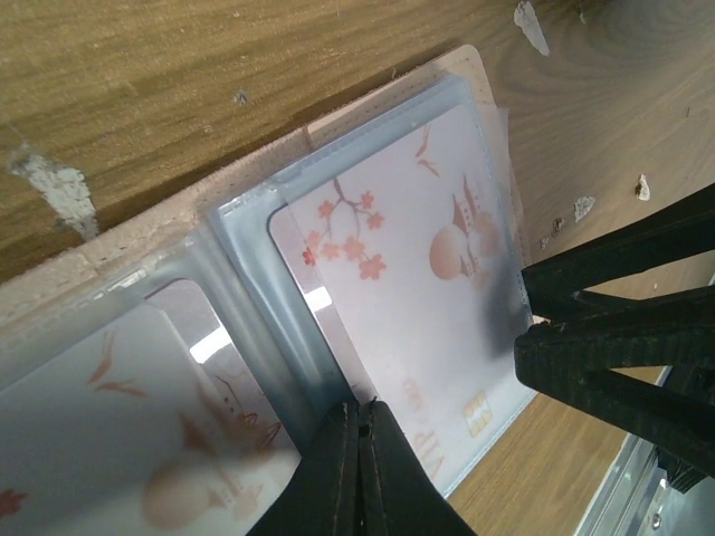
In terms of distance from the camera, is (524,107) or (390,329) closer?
(390,329)

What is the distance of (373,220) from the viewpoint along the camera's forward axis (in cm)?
8.7

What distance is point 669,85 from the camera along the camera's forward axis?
22.1 cm

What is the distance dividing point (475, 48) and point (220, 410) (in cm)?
10.7

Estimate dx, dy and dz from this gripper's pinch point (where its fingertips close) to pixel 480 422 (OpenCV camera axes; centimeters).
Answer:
(3.3, 0.7, 2.3)

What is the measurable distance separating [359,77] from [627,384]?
93mm

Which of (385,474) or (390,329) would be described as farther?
(390,329)

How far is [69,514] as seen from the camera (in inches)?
2.39

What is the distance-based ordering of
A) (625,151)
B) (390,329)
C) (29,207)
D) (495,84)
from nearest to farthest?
1. (29,207)
2. (390,329)
3. (495,84)
4. (625,151)

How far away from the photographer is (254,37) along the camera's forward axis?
3.04 inches

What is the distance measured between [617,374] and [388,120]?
8.0 cm

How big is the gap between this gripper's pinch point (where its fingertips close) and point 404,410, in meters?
0.012

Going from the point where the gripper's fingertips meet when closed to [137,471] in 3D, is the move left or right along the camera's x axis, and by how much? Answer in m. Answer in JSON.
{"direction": "left", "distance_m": 0.034}

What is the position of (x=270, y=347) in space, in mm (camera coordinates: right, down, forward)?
(-15, 14, 80)

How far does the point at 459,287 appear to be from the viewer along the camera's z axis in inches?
4.14

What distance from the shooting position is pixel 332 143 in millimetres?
83

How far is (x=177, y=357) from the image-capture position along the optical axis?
0.068m

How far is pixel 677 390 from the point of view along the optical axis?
262 millimetres

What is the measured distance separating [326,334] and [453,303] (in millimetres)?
35

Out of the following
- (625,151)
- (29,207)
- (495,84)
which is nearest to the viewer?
(29,207)

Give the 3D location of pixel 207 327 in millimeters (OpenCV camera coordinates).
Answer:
(-24, 9, 72)

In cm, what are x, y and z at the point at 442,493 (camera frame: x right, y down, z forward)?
(2.3, 5.8, 11.4)

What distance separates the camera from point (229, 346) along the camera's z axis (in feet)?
0.244

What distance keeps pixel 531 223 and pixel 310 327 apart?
9.5 centimetres

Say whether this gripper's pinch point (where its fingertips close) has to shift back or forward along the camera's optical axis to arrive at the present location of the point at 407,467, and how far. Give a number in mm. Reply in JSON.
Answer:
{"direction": "back", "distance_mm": 32}

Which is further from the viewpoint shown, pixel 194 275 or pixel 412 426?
pixel 412 426

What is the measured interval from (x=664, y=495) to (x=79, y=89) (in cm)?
36.2
